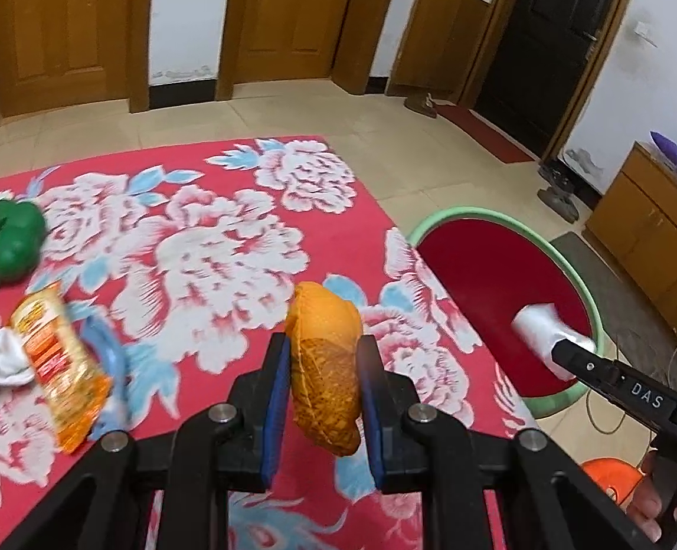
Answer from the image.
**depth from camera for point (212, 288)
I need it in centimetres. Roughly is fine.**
24 centimetres.

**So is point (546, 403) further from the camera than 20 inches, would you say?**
No.

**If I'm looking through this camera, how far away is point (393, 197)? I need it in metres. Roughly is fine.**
1.39 metres.

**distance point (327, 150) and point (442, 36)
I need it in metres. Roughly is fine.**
2.31 metres.

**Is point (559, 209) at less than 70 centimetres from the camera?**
No.

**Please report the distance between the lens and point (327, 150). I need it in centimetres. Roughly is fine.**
41 centimetres.

